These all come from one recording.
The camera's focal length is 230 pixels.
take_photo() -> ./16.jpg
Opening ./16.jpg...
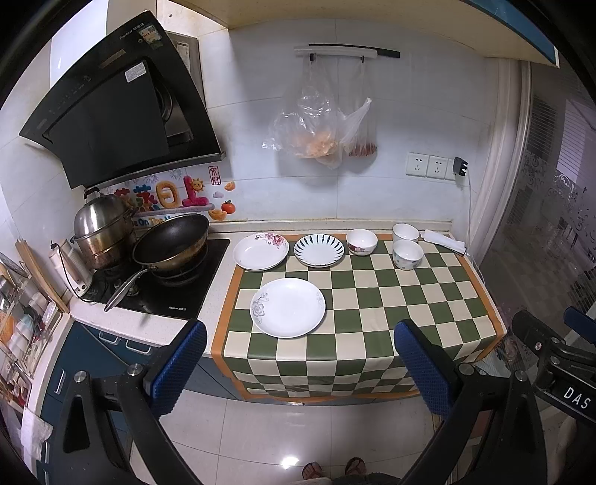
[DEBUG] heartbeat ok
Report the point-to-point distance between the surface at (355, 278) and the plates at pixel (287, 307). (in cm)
about 23.7 centimetres

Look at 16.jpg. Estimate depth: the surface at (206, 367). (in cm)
about 63.3 centimetres

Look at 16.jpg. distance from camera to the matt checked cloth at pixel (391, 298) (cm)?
about 63.4 centimetres

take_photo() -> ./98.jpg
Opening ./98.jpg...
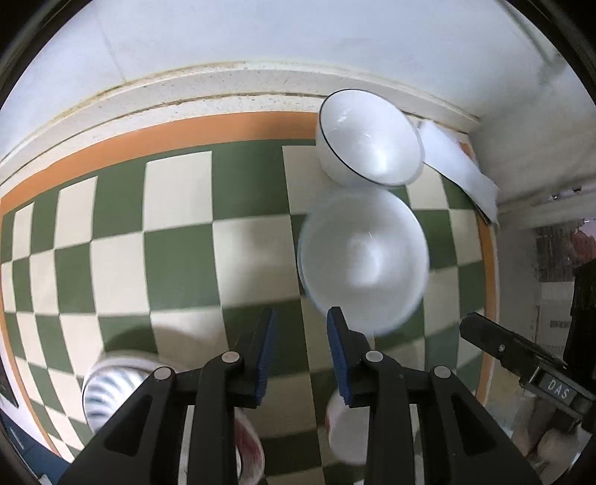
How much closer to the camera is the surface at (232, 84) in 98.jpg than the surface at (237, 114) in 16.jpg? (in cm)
44.4 centimetres

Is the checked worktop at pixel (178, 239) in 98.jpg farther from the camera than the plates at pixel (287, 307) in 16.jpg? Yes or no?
no

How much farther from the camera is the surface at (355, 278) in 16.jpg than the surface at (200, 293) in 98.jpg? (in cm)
51.6 centimetres

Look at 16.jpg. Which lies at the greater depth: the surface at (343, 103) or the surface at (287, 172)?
the surface at (287, 172)

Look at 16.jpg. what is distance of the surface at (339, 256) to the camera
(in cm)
about 77.7 centimetres

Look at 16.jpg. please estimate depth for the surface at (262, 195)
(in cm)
about 85.1 centimetres

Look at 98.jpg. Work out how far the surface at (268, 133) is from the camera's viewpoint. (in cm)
about 22.1 centimetres

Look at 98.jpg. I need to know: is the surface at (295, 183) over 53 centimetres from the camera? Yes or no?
no

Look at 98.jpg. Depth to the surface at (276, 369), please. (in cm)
about 20.1 centimetres

